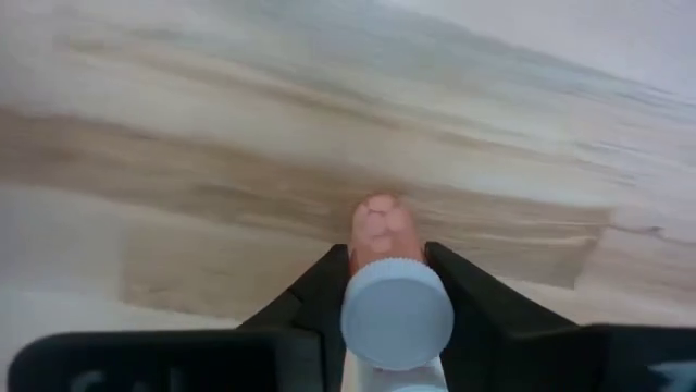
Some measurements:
- depth of the white cap at pixel (x=397, y=311)
Give it in meters.
- 0.077 m
- Find the true width of the white cap at pixel (x=397, y=311). Give it in meters.
- 0.024 m
